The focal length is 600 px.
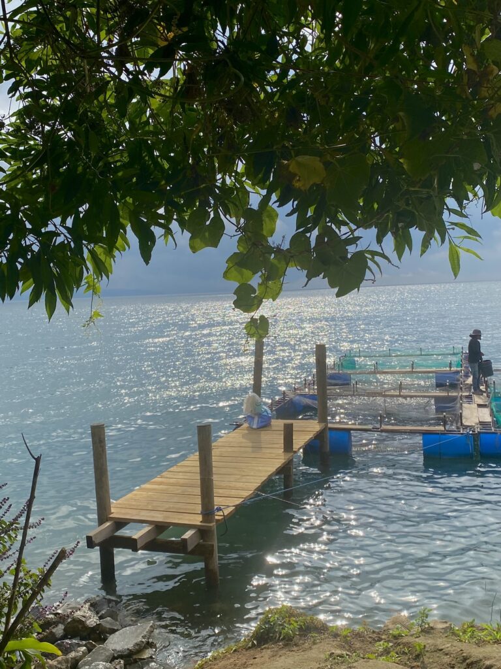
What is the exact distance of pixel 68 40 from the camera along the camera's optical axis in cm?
200

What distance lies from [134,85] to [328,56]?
0.66 m

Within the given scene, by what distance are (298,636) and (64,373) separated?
5320 cm

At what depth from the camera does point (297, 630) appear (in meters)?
7.25

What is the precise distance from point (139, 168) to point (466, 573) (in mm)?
11213

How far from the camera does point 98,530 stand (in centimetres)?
1035

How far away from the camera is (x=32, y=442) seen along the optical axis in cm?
2805

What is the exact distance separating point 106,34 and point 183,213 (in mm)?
800

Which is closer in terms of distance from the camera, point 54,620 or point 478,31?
point 478,31

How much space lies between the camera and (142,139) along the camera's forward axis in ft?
6.63

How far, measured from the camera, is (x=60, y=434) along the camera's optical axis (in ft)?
96.6

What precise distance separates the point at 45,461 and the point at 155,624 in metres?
15.6

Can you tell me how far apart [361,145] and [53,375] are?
188 ft

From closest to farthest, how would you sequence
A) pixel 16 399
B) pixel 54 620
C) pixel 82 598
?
pixel 54 620
pixel 82 598
pixel 16 399

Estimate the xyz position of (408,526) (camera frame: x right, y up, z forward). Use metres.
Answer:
(3.58, -4.35, 13.62)

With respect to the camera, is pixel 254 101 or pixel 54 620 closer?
pixel 254 101

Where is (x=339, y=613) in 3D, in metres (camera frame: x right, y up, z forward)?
(1.46, -4.57, 9.85)

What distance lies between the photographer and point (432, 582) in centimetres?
1073

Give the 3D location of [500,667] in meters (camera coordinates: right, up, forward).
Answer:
(2.00, -2.67, 4.82)

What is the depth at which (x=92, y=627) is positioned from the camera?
30.6 feet

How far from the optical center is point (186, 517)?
10.4m

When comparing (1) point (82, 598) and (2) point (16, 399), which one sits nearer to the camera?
(1) point (82, 598)

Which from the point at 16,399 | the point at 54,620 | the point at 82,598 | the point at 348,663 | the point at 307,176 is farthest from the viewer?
the point at 16,399
